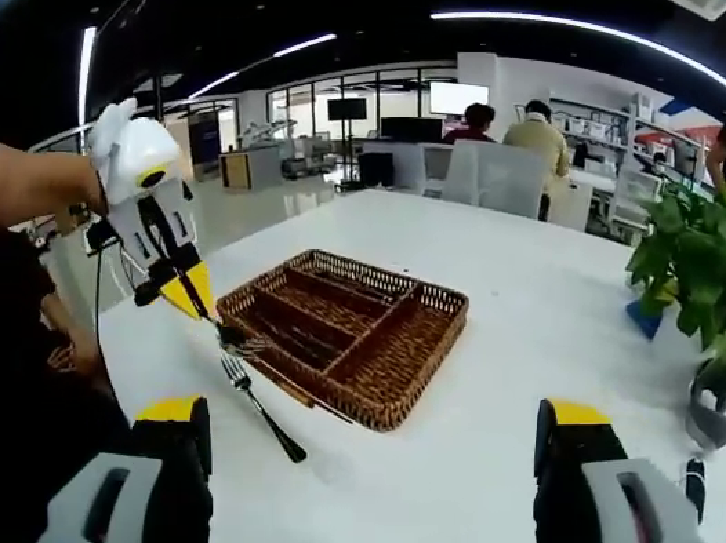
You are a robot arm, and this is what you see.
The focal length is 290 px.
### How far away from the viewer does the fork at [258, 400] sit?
13.5 inches

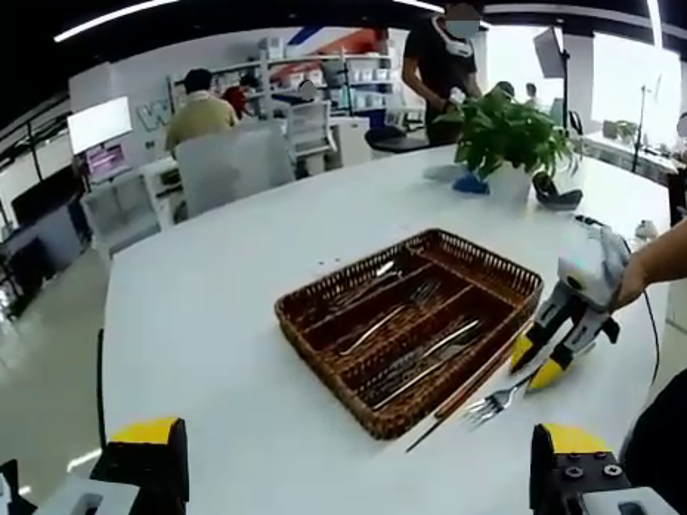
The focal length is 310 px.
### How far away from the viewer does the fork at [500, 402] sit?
12.1 inches

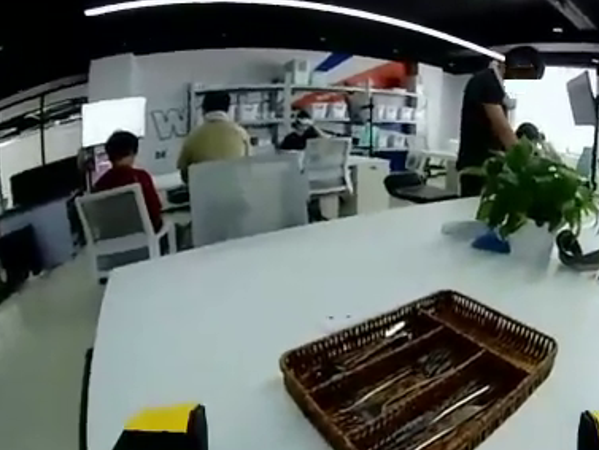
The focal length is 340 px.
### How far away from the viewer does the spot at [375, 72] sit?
199.5 inches

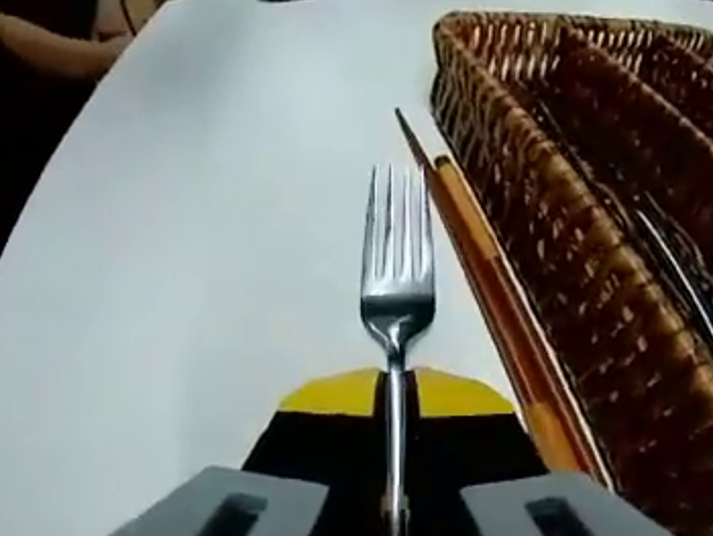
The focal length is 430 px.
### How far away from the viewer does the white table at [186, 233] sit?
7.0 inches

